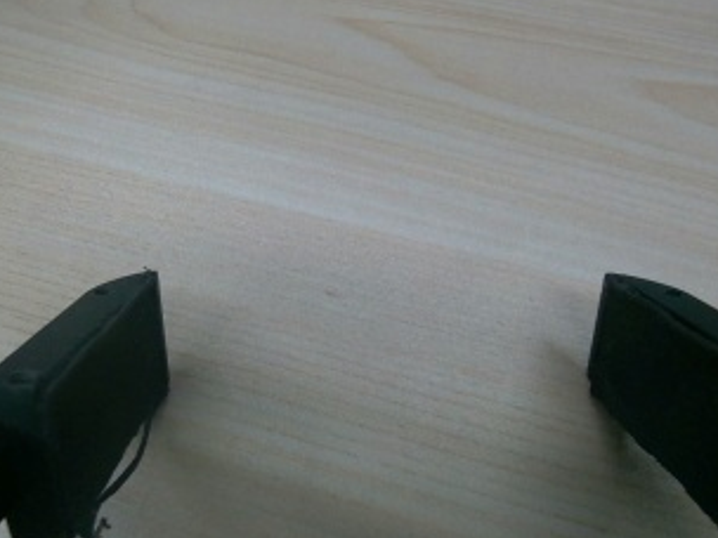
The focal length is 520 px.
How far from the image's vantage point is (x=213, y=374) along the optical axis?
0.341 feet

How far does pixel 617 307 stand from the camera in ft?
0.28

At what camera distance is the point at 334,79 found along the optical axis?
0.473ft

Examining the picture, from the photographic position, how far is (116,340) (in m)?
0.07

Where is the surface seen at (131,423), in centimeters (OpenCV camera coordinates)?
(-3.5, 2.4, 7.6)

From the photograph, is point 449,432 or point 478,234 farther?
point 478,234

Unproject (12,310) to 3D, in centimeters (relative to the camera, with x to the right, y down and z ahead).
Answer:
(-7.6, 0.9, 10.8)

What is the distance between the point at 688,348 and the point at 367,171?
80 mm

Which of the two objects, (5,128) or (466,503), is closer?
(466,503)

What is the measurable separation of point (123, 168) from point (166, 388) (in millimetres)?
60

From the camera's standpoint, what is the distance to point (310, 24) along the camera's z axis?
0.15m

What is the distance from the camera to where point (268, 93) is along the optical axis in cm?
14.1

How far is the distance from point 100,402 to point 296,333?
1.83 inches

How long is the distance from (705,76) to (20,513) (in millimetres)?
187

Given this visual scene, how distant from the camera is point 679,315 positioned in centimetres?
7.5

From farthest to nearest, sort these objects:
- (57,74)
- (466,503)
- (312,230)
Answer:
(57,74)
(312,230)
(466,503)

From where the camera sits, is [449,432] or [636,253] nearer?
[449,432]

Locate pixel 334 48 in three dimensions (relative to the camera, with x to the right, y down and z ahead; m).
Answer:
(-0.007, -0.065, 0.150)

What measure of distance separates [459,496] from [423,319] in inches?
1.38

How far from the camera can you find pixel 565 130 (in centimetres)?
13.9

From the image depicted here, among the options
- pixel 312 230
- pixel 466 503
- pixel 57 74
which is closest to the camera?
pixel 466 503

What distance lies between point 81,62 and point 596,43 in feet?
0.50

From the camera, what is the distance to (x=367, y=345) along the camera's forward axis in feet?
0.35
